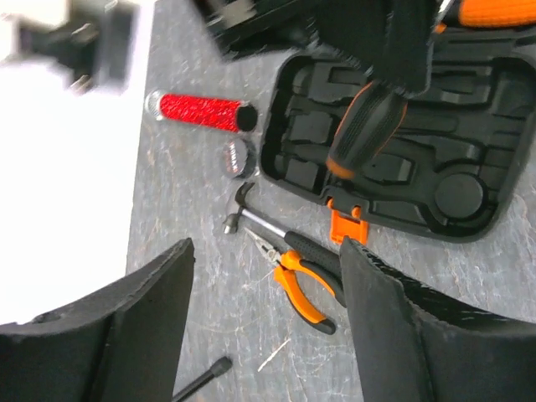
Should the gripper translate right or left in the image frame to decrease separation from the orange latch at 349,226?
right
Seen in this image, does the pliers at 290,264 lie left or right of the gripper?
right
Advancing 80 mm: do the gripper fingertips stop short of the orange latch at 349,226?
Yes.
